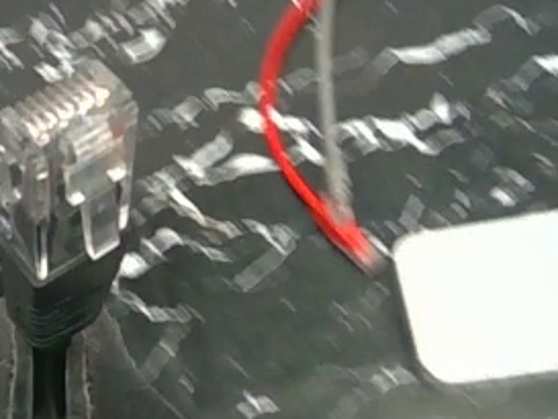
Question: Estimate the true distance between the spot at <101, 56> and the spot at <483, 346>.
Answer: The distance of the spot at <101, 56> from the spot at <483, 346> is about 271 millimetres.

Question: i need the depth for the spot at <127, 407>
Answer: Measured from the camera, the spot at <127, 407> is 94 millimetres away.

Question: What is the depth value of the spot at <483, 346>?
Answer: Relative to the camera, the spot at <483, 346> sits at a depth of 435 millimetres.

Question: Does the spot at <39, 276> appear closer to the camera than the spot at <283, 344> in this picture?
Answer: yes

Question: Based on this photo, what's the distance between the spot at <39, 276> and the spot at <377, 187>?
Answer: Taking depth into account, the spot at <39, 276> and the spot at <377, 187> are 409 millimetres apart.

